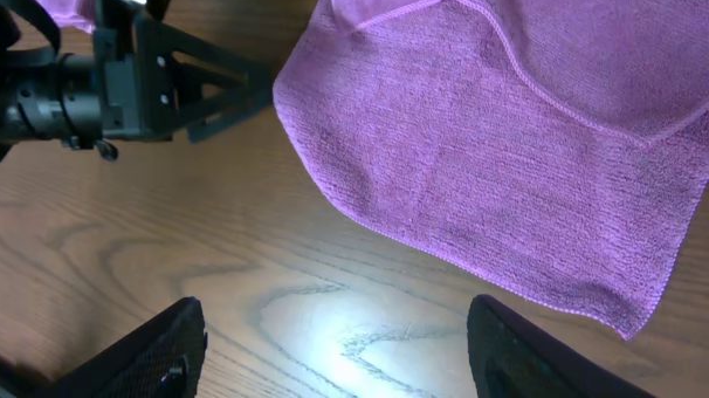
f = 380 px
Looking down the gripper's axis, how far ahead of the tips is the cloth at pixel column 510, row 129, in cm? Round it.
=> 18cm
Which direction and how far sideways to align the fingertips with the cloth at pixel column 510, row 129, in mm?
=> right 121mm
